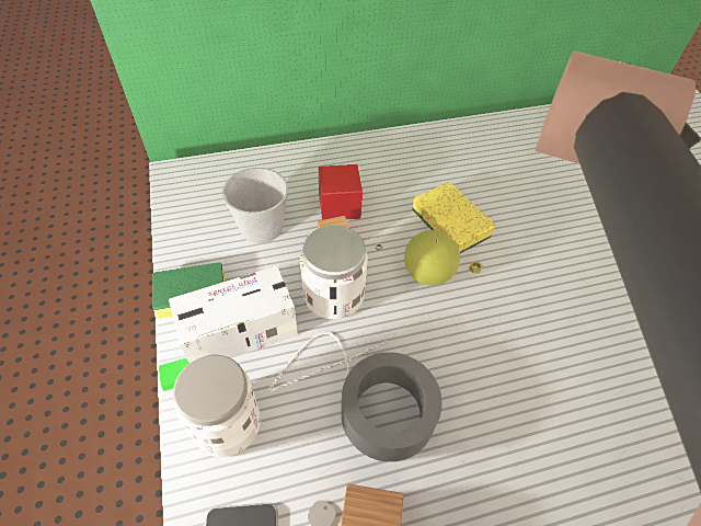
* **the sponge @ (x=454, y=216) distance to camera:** 749mm.
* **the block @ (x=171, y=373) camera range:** 600mm.
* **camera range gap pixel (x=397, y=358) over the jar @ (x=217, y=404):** 99mm.
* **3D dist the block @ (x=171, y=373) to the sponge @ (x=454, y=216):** 442mm.
